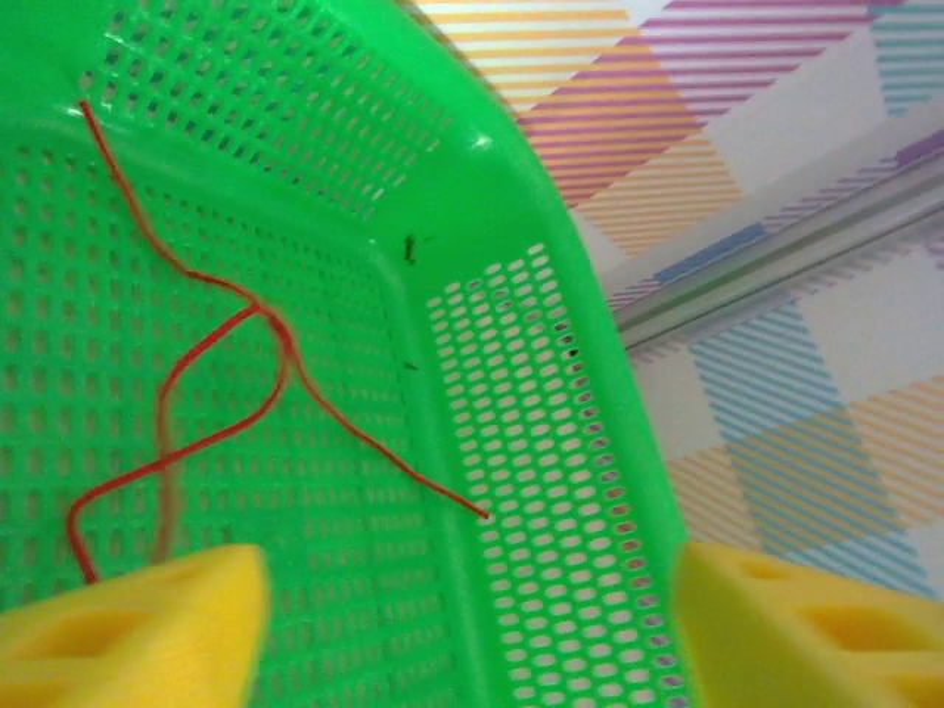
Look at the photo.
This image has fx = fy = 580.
1. What depth does the camera see the green basket at (306, 146) at?
10.0 inches.
2. Give the lateral move that would center the gripper on the green basket at (306, 146).
2.7 inches left.
